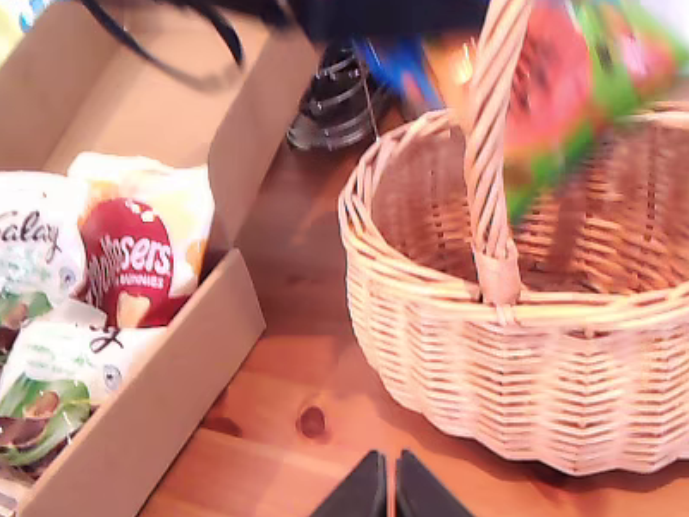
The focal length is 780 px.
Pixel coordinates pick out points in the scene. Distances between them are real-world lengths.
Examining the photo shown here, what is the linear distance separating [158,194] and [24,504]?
19.9 centimetres

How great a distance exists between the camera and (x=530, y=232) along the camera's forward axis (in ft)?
1.536

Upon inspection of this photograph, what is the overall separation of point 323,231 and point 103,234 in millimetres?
172

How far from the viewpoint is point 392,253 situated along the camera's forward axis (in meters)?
0.339

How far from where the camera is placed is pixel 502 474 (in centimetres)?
37.8

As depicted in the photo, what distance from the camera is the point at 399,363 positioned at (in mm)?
361

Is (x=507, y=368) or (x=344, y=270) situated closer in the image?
(x=507, y=368)

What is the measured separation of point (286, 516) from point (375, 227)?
0.154 meters

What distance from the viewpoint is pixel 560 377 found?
0.312 m

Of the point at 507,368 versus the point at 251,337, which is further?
the point at 251,337

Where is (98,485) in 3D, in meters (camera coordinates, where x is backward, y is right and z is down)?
(-0.370, -0.117, 0.108)

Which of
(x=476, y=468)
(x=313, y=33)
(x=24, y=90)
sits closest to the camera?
(x=313, y=33)

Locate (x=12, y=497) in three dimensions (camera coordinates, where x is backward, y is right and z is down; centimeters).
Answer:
(-42.2, -17.9, 12.9)

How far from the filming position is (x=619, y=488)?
35.7 cm

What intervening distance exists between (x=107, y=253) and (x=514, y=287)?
271 millimetres

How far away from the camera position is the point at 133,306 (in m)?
0.457

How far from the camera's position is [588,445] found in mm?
334
